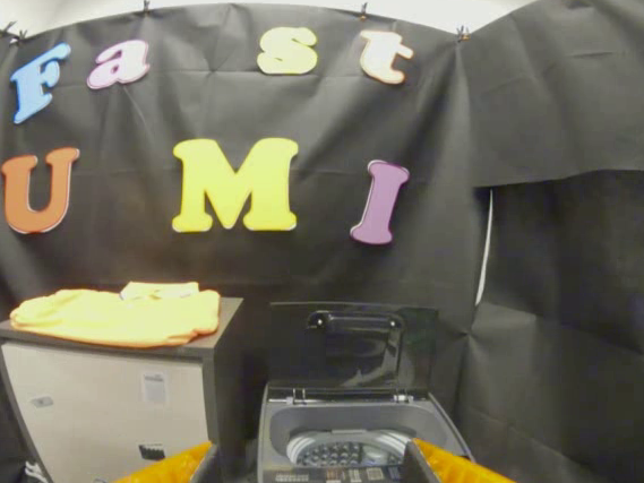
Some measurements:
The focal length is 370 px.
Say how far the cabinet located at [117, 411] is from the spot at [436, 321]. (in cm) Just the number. 63
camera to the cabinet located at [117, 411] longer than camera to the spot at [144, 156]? No.
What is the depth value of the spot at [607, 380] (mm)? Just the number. 582
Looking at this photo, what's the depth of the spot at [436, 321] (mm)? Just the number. 719
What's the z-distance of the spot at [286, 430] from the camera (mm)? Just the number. 612
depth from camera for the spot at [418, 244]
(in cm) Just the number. 114
